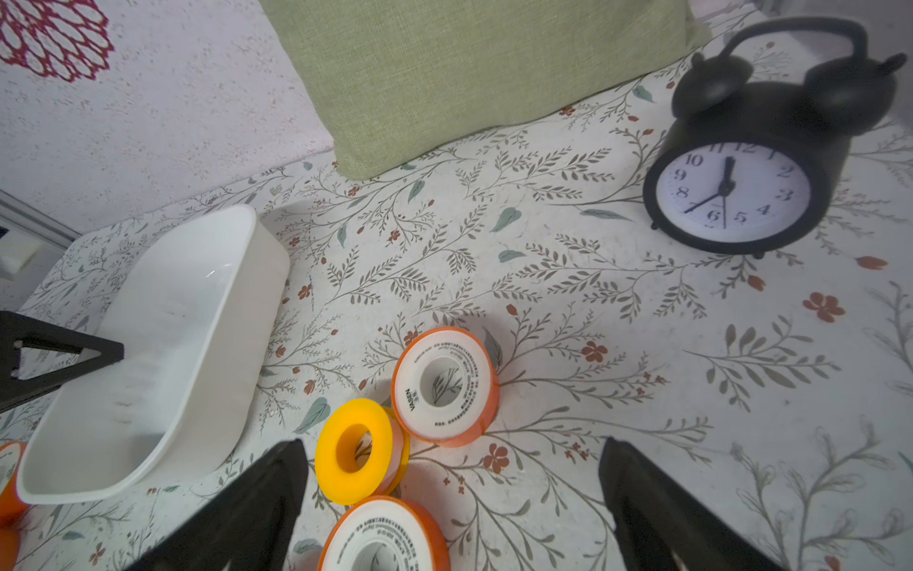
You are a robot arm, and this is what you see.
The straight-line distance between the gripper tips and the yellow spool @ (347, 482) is 6 inches.
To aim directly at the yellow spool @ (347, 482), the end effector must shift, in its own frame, down.
